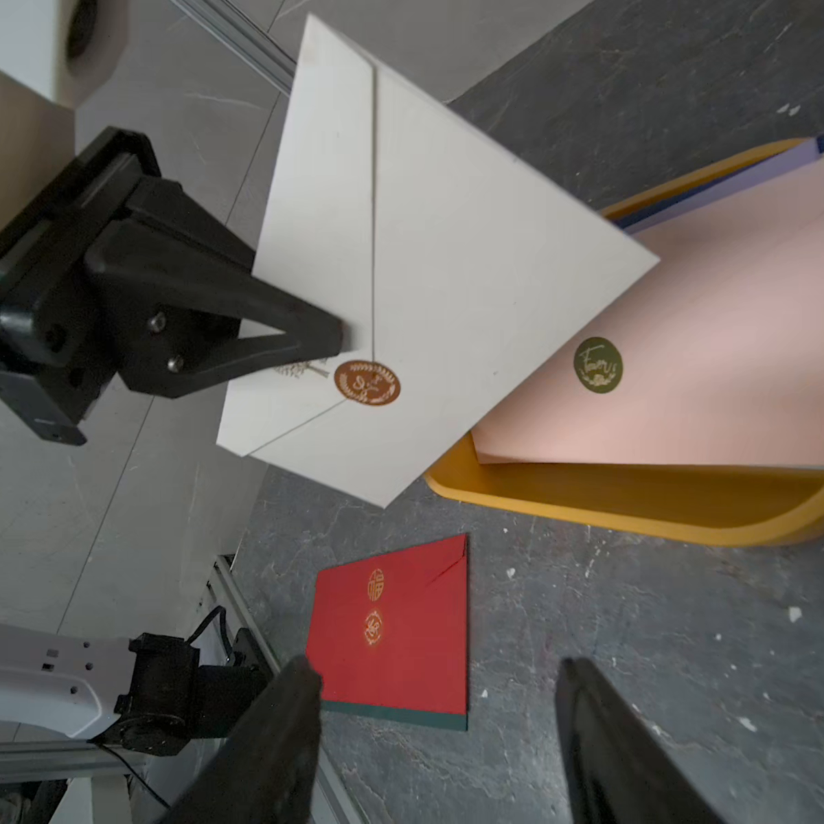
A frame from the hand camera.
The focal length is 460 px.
1. Robot, is the cream envelope at x=452, y=250 under 60 millimetres from your finger tips? Yes or no?
no
